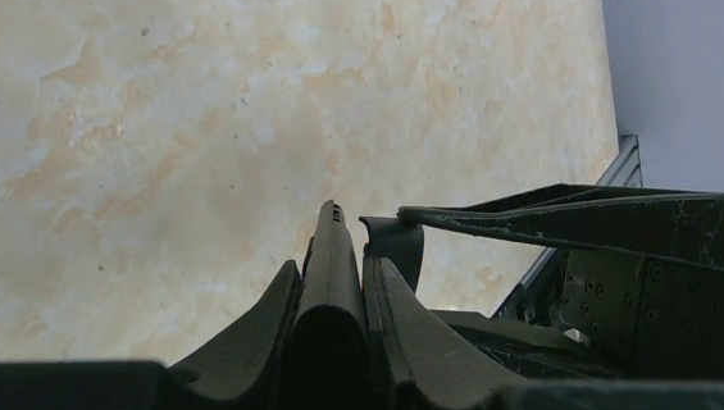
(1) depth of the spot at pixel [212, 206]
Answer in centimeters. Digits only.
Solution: 27.8
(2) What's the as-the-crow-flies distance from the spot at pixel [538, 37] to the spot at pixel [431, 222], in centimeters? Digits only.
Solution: 40.6
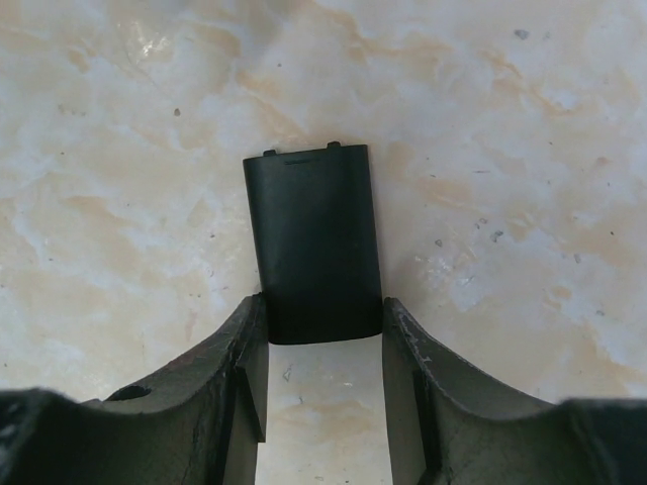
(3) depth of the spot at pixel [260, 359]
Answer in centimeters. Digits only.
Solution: 10.6
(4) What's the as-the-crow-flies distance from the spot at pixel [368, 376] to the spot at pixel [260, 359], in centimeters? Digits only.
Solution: 6.4
